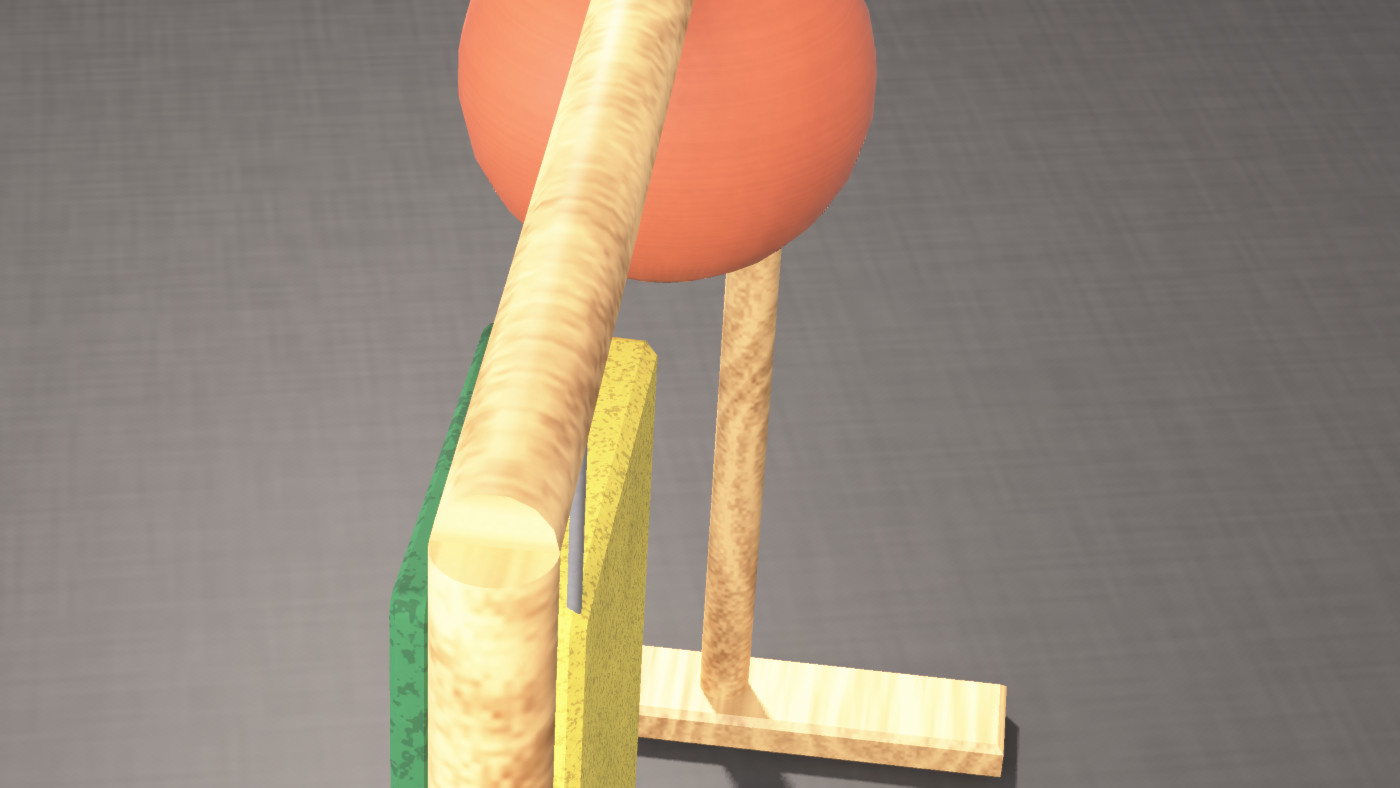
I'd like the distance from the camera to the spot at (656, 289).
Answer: Approximately 1077 millimeters
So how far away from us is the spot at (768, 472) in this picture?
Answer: Approximately 993 millimeters
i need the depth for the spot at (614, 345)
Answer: Approximately 473 millimeters
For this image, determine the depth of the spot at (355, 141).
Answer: Approximately 1148 millimeters
